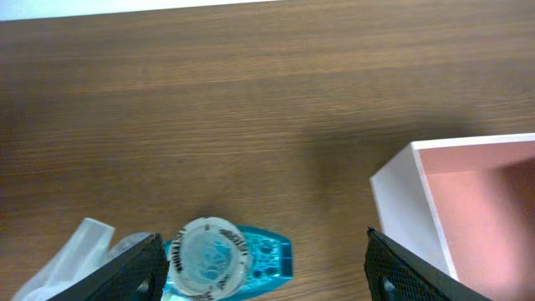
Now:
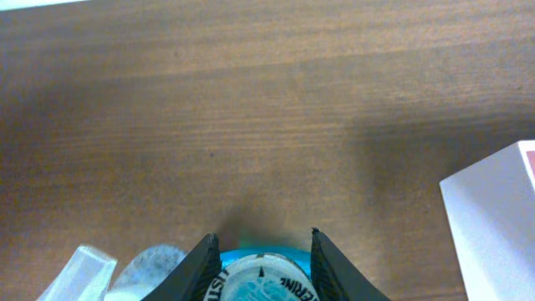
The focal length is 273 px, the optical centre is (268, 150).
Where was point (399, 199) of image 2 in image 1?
[339, 193]
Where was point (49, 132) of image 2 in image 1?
[17, 144]
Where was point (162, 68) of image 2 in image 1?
[132, 83]
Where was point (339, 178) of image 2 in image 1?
[291, 178]
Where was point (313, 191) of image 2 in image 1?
[270, 190]
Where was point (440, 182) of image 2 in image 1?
[370, 178]
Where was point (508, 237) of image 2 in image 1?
[409, 213]
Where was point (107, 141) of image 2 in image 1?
[78, 151]
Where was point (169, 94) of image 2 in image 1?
[139, 107]
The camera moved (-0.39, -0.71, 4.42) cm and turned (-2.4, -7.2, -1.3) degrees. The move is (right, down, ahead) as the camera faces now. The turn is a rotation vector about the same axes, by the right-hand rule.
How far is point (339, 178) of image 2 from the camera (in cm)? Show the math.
In image 1: (291, 178)
Lens distortion: small
Corrected for the turn = (291, 178) rotated by (2.4, 7.2, 1.3) degrees = (325, 168)
Shift in x = 325 - 339 = -14 px
Pixels from centre = 325 - 268 = 57 px
Depth = (focal length * move right - pixels from centre * move ahead) / shift = (273 * (-0.39) - 57 * 4.42) / (-14) = (-106.47 - 251.94) / (-14) = -358.41 / (-14) = 25.6 cm
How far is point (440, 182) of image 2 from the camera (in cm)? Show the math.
In image 1: (370, 178)
Lens distortion: small
Corrected for the turn = (370, 178) rotated by (2.4, 7.2, 1.3) degrees = (410, 171)
Shift in x = 410 - 440 = -30 px
Pixels from centre = 410 - 268 = 142 px
Depth = (focal length * move right - pixels from centre * move ahead) / shift = (273 * (-0.39) - 142 * 4.42) / (-30) = (-106.47 - 627.64) / (-30) = -734.11 / (-30) = 24.5 cm
